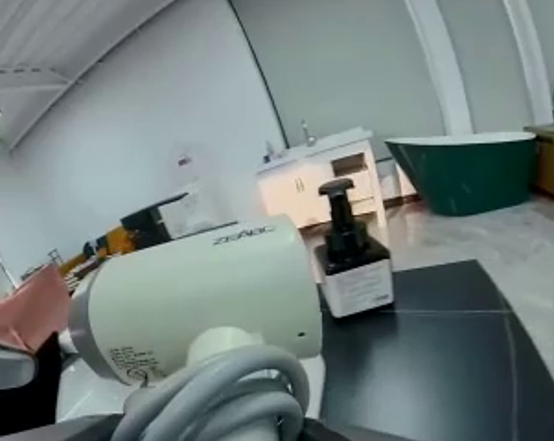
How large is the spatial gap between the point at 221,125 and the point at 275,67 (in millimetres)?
804

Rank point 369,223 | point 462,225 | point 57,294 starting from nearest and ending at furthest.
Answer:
1. point 57,294
2. point 462,225
3. point 369,223

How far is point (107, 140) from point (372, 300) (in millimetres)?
3845

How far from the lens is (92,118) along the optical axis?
123.45 inches

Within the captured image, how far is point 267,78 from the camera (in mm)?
2835

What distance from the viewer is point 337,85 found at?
2.741 metres

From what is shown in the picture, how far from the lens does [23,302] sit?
0.884 meters

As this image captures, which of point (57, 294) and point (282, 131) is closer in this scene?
point (57, 294)

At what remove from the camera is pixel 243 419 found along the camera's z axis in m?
0.063

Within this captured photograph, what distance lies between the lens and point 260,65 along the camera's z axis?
9.190ft

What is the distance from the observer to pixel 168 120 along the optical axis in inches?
118.65

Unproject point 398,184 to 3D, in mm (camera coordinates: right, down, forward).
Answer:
(1190, -372, 2799)

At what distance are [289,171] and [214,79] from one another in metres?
1.326

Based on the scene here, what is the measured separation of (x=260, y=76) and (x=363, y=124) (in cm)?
110.0

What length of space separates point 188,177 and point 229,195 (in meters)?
0.502

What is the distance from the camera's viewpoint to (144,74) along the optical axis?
2888 millimetres

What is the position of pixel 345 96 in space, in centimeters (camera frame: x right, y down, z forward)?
(67.8, -120.7, 275.9)

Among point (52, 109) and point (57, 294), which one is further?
point (52, 109)

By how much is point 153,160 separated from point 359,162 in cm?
229.0

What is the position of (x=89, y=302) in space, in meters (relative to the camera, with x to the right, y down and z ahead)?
(-0.075, 0.031, 0.092)

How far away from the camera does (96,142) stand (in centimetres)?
323.2

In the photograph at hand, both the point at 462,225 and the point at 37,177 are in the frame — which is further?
the point at 37,177

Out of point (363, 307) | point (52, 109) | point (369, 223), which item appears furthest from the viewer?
point (52, 109)
